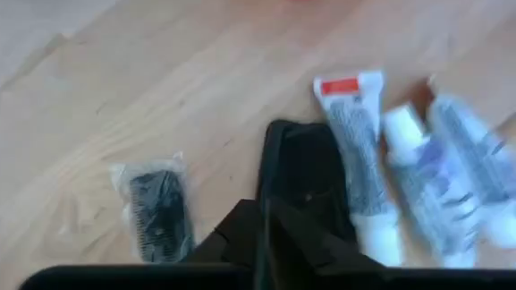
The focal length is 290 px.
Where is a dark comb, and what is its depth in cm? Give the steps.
Position in the image: (158, 213)
Edge pixels: (124, 216), (187, 206)
Size in pixels = sqrt((187 - 124)^2 + (216 - 206)^2) = 64 px
Physical size ≈ 3.6 cm
Depth = focal length * physical size / size in pixels = 290 * 3.6 / 64 = 16.3 cm
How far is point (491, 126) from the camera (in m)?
0.162
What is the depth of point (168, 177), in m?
0.162
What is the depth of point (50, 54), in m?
0.157
